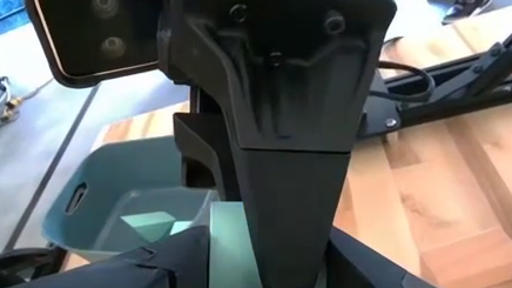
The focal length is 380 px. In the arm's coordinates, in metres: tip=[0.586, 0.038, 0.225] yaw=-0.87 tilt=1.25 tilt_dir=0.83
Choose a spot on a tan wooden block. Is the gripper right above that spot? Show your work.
Tan wooden block: pixel (480, 261)
Going straight down, the gripper lands at: (259, 245)
Gap right in the image: about 0.116 m
Gap up in the image: about 0.100 m (as if seen from straight overhead; perspective puts the point's pixel below the landing spot)
Image right, in the arm's axes = (cos(yaw), sin(yaw)) = (cos(-0.87), sin(-0.87)) = (0.645, -0.764)
Image up, in the arm's axes = (-sin(yaw), cos(yaw)) = (0.764, 0.645)
Move = gap right * image right + gap up * image up = 0.116 * (0.645, -0.764) + 0.100 * (0.764, 0.645) = (0.151, -0.024) m
New position = tip + move = (0.586, 0.038) + (0.151, -0.024) = (0.737, 0.014) m
Distance to move = sqrt(0.151^2 + (-0.024)^2) = 0.153 m
Lined up (within 0.02 m)? 0.153 >= 0.02, so no
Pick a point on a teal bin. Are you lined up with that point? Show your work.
Teal bin: pixel (122, 205)
Going straight down, the gripper lands at: (259, 245)
Gap right in the image: about -0.229 m
Gap up in the image: about 0.290 m
Image right, in the arm's axes = (cos(yaw), sin(yaw)) = (cos(-0.87), sin(-0.87)) = (0.645, -0.764)
Image up, in the arm's axes = (-sin(yaw), cos(yaw)) = (0.764, 0.645)
Move = gap right * image right + gap up * image up = -0.229 * (0.645, -0.764) + 0.290 * (0.764, 0.645) = (0.074, 0.362) m
New position = tip + move = (0.586, 0.038) + (0.074, 0.362) = (0.660, 0.400) m
Distance to move = sqrt(0.074^2 + 0.362^2) = 0.369 m
Lined up (within 0.02 m)? 0.369 >= 0.02, so no
